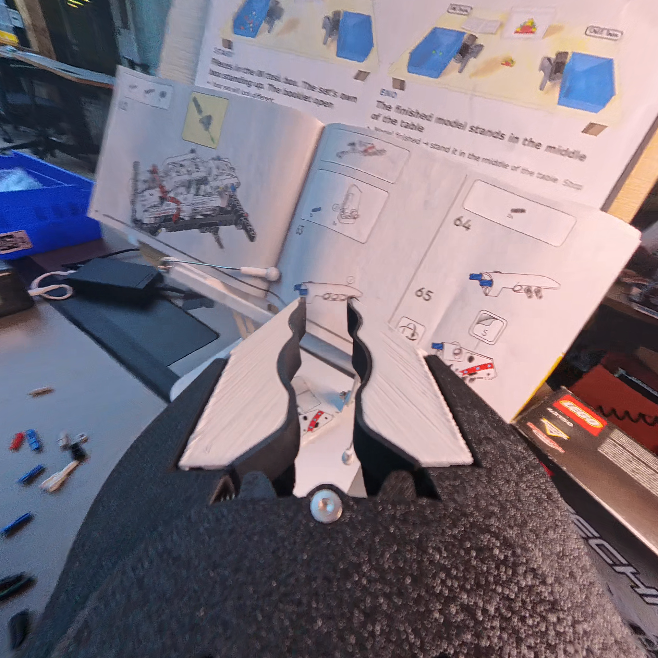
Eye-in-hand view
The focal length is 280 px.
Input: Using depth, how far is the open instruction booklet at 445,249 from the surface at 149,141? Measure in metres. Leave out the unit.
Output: 0.243
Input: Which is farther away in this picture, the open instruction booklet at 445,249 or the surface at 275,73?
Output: surface at 275,73
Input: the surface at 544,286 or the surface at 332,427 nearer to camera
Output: surface at 544,286
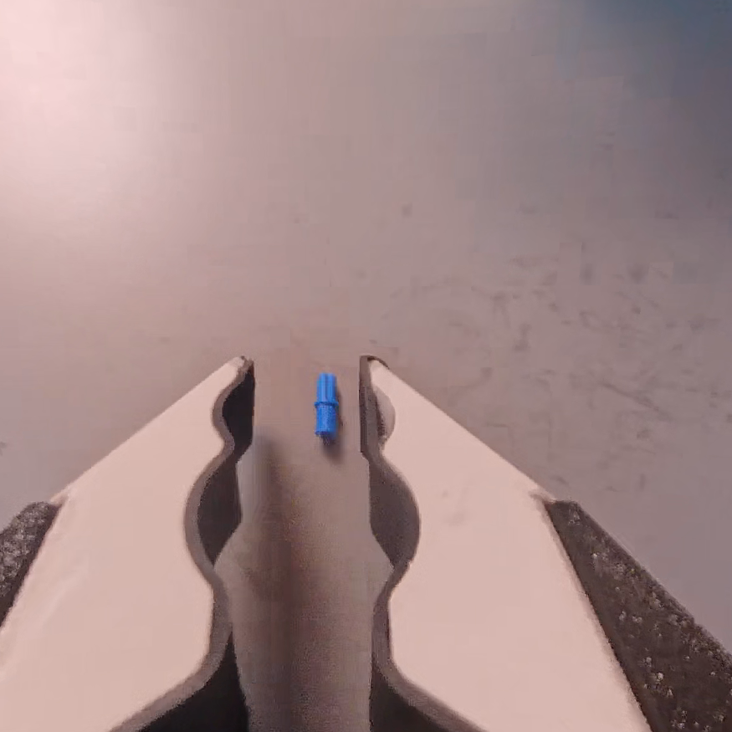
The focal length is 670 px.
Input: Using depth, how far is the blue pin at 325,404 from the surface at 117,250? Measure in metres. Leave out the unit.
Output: 0.067
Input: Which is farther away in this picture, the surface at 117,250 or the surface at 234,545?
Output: surface at 117,250
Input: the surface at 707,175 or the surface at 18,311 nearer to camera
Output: surface at 18,311
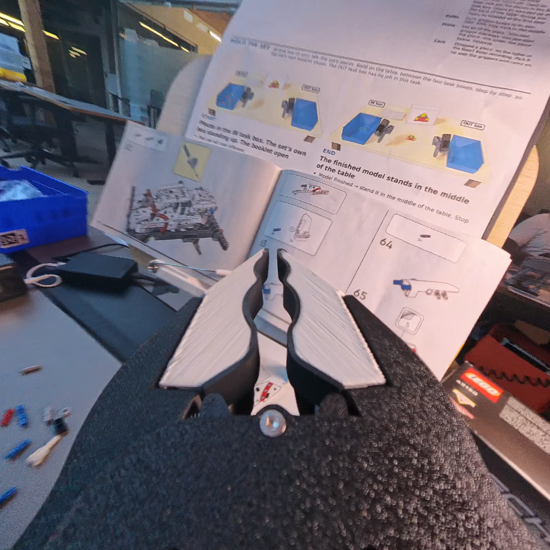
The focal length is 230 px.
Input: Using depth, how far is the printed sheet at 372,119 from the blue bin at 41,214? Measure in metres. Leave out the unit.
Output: 0.595
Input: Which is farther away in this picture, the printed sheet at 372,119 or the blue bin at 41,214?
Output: blue bin
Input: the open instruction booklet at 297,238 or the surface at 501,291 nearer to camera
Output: open instruction booklet at 297,238
